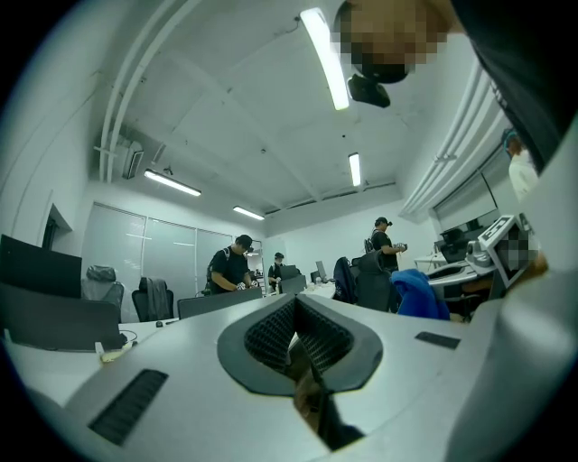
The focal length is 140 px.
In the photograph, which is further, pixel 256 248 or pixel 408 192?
pixel 256 248

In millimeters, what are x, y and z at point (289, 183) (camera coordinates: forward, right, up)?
(3720, -59, 1288)

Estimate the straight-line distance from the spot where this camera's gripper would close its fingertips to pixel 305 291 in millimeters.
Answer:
2133

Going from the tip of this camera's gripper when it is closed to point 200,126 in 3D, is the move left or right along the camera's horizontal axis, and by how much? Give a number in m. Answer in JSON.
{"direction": "left", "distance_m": 1.522}

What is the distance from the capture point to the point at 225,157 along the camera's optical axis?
8.189ft

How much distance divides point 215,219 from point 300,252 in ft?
9.035

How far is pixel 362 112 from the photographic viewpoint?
1717mm

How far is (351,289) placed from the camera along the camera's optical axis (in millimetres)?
1572

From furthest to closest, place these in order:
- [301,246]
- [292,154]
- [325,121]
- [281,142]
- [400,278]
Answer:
[301,246] → [292,154] → [281,142] → [325,121] → [400,278]

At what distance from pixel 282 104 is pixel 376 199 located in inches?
143.11

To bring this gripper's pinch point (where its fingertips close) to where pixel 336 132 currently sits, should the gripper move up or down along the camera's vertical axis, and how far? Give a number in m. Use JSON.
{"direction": "up", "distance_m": 1.870}

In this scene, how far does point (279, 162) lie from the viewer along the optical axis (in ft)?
9.517

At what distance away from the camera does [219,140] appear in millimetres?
2074

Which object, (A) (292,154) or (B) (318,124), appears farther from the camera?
(A) (292,154)

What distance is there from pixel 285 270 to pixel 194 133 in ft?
9.319

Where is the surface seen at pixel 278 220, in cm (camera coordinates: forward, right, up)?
(514.6, -49.1, 33.0)

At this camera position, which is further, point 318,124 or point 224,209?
point 224,209

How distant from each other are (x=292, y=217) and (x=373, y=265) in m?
4.158

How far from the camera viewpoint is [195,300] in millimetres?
704

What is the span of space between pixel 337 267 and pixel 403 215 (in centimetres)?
303.6

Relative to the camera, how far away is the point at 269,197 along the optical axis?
4.227 m

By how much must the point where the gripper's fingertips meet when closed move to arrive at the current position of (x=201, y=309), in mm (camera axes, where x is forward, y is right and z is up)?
(611, -595, -476)

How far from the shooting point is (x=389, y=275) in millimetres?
719

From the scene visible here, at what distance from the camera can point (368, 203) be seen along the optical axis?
151.93 inches

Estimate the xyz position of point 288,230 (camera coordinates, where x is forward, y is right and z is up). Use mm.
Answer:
(4843, -107, -46)

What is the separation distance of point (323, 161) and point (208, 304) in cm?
328.6

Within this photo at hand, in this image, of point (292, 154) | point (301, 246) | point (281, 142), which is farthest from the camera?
point (301, 246)
